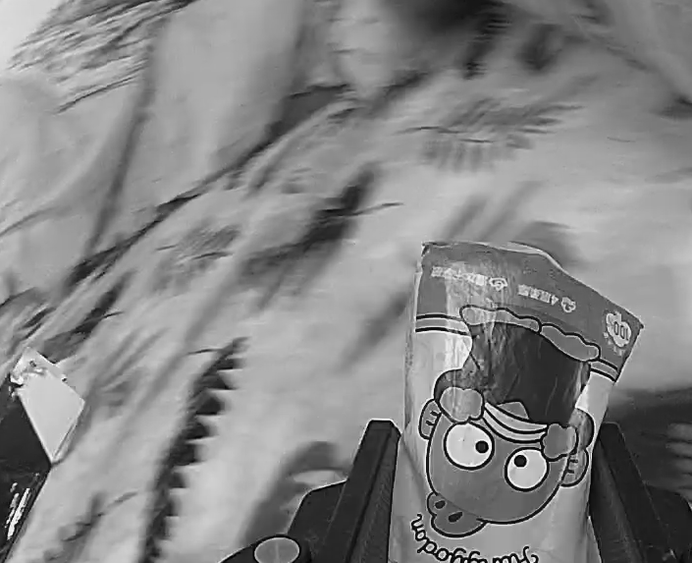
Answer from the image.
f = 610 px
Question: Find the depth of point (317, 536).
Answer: Point (317, 536) has a depth from the camera of 3.5 inches.

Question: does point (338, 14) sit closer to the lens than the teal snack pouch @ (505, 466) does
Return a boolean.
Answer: False

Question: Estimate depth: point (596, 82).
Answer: The camera sees point (596, 82) at a depth of 18.5 inches.

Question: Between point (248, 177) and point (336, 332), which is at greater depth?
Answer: From the camera's viewpoint, the farther of point (248, 177) and point (336, 332) is point (248, 177).

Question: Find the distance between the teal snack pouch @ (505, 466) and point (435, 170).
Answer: From the teal snack pouch @ (505, 466) to point (435, 170) it is 16.4 inches.

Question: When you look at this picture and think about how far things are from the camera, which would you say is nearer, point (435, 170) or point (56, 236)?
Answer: For point (435, 170) versus point (56, 236), closer to the camera is point (435, 170).

